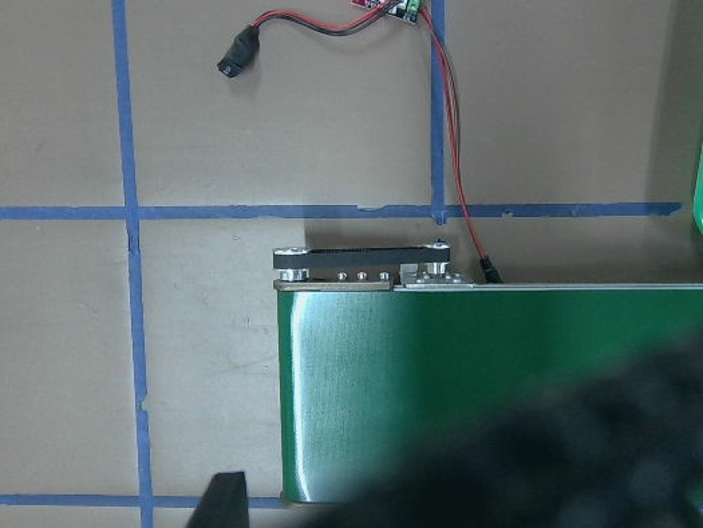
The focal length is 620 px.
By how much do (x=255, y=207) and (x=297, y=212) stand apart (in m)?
0.034

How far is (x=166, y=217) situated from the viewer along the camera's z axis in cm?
49.4

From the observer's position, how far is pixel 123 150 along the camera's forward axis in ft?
1.605

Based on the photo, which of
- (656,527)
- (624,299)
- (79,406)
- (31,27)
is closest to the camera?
(656,527)

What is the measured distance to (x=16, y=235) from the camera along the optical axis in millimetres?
505

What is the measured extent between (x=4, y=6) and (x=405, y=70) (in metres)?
0.308

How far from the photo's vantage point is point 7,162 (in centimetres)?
49.8

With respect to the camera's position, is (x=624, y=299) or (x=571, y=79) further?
(x=571, y=79)

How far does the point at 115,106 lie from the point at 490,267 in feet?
1.028

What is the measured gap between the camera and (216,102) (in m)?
0.479

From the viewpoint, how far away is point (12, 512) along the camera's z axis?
53.5 cm

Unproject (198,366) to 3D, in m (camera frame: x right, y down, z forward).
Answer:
(-0.123, 0.083, 0.508)

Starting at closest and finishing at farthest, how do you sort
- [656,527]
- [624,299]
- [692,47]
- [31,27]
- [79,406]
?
1. [656,527]
2. [624,299]
3. [692,47]
4. [31,27]
5. [79,406]

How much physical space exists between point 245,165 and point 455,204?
0.165 metres

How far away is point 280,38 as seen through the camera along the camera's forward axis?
46.9 centimetres

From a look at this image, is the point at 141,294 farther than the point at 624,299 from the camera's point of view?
Yes

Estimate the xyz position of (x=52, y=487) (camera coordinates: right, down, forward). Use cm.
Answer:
(-24.8, 18.5, 53.0)

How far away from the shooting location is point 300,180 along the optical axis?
48.2cm

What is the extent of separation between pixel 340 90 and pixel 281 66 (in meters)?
0.048

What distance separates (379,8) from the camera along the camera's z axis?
45.4cm

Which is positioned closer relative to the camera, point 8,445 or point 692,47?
point 692,47

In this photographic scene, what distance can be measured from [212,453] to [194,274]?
0.149 metres

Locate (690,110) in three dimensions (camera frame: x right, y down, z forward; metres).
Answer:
(0.255, -0.115, 0.454)
